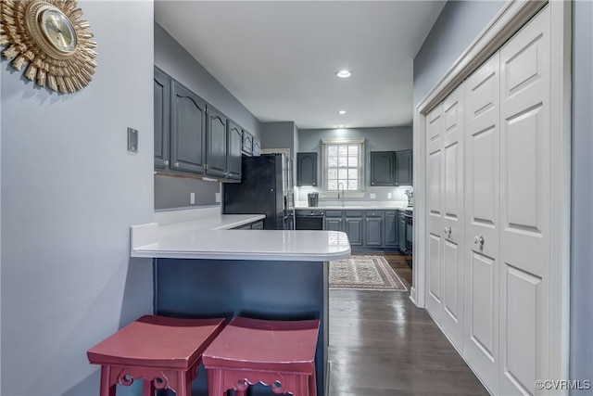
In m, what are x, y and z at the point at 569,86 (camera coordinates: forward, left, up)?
(0.98, -0.93, 0.38)

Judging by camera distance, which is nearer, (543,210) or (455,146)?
(543,210)

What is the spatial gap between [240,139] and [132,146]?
2.46 metres

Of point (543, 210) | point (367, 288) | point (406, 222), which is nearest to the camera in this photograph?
point (543, 210)

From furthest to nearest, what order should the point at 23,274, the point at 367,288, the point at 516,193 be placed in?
the point at 367,288
the point at 516,193
the point at 23,274

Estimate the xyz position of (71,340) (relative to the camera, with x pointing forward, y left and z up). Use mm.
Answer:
(1056, 823, -523)

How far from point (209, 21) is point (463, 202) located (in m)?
2.37

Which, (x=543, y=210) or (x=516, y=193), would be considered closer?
(x=543, y=210)

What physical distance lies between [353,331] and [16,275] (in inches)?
83.2

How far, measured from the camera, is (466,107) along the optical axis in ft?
6.02

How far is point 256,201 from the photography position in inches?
153

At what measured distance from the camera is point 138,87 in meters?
1.37

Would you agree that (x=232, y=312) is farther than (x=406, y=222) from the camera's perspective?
No

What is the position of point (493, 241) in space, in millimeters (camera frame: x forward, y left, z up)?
(1531, -1047, -231)

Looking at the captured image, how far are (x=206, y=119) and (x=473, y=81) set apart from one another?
2.15 metres

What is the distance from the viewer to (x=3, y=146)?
836 mm

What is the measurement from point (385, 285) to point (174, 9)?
343 cm

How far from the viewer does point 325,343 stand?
1.41 metres

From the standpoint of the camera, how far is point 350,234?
221 inches

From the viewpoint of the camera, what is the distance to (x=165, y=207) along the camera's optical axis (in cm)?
263

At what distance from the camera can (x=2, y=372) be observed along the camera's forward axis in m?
0.85

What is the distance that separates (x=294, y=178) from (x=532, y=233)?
4.81 m

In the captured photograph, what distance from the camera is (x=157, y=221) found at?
2477 millimetres
